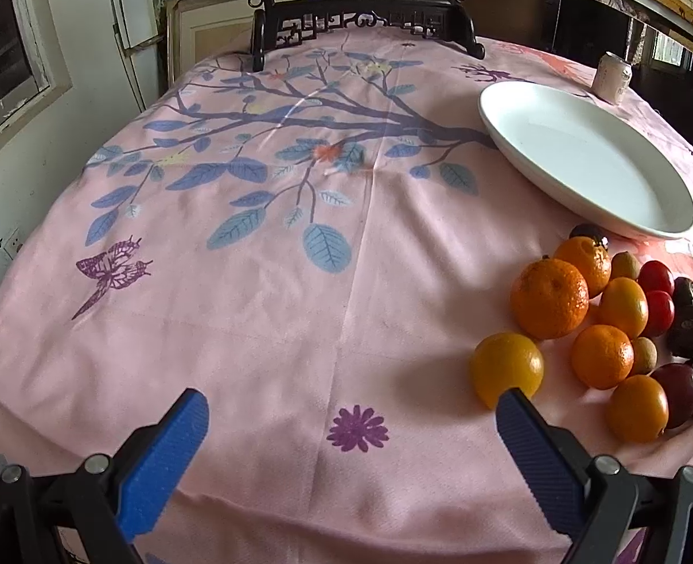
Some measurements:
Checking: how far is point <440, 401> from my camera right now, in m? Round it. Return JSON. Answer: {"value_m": 0.16}
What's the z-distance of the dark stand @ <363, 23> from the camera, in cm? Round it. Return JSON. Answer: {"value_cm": 48}
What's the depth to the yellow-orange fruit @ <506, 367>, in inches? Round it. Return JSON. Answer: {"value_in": 5}
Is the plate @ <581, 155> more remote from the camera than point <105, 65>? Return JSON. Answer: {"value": false}
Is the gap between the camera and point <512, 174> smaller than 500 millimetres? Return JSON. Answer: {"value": true}
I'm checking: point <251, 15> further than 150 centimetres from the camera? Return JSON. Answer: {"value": false}
